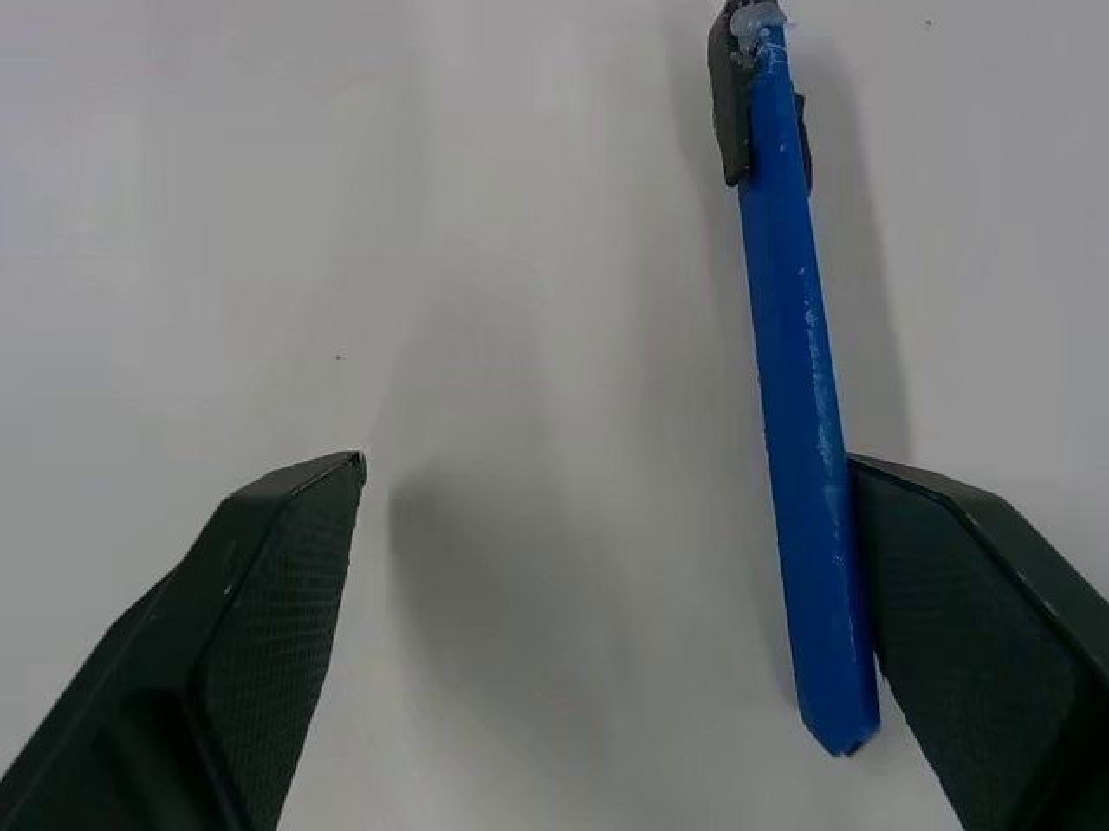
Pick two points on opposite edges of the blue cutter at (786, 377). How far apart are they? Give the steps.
Actual size: about 1.0 cm
Edges: (759, 381), (833, 371)
Size in the image = sqrt((833 - 759)^2 + (381 - 371)^2) = 75 px
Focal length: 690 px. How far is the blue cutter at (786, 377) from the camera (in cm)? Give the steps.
Distance from the camera = focal length * actual size / size in the image = 690 * 1.0 / 75 = 9.2 cm
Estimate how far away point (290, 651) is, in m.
0.073
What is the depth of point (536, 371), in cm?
11.4
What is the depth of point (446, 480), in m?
0.111
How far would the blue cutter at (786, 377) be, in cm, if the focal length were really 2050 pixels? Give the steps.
Distance from the camera = focal length * actual size / size in the image = 2050 * 1.0 / 75 = 27.3 cm
